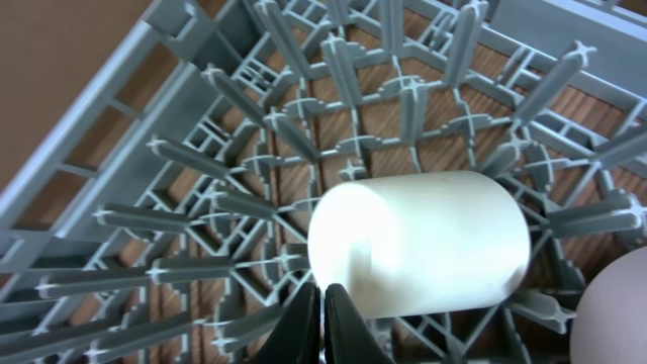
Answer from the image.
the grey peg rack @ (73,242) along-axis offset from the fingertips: 13.8cm
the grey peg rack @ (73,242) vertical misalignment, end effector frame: 7.8cm down
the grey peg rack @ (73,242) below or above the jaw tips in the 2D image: above
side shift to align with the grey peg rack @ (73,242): 19.5cm to the left
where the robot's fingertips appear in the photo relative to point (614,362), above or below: above
